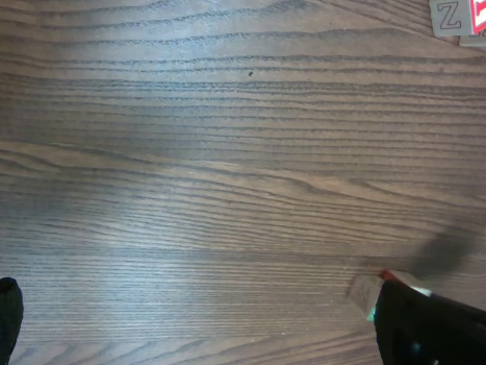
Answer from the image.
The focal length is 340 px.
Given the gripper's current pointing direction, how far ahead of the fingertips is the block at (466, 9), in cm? 18.5
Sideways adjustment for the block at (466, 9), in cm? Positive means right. 18.7
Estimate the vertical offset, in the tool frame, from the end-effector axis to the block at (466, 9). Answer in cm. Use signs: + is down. -7.5
